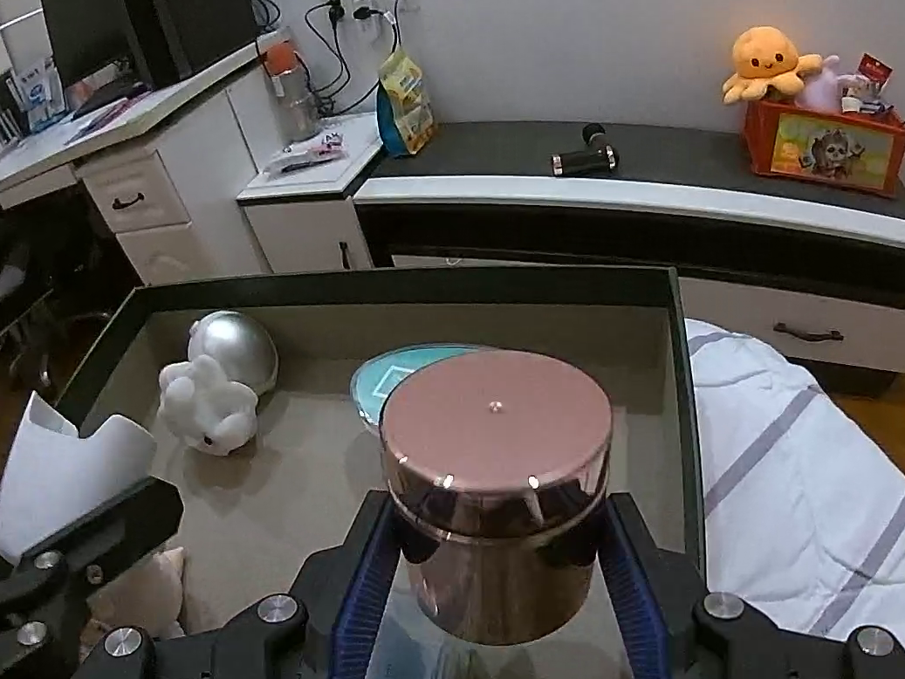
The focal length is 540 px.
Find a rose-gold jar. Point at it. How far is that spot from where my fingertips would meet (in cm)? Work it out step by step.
Where the fingertips would meet: at (499, 520), depth ~ 12.9 cm
Rose-gold jar: at (494, 442), depth ~ 9.7 cm
Ahead = object depth - fingertip depth = 9.7 - 12.9 = -3.2 cm
Right of the fingertips ~ -0.1 cm
Down from the fingertips ~ -2.4 cm
Straight-line distance = sqrt(ahead**2 + right**2 + down**2) = sqrt((-3.2)**2 + (-0.1)**2 + (-2.4)**2) = 4.0 cm
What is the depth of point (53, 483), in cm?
10.3
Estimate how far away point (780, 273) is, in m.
0.898
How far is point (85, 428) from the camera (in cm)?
21.5
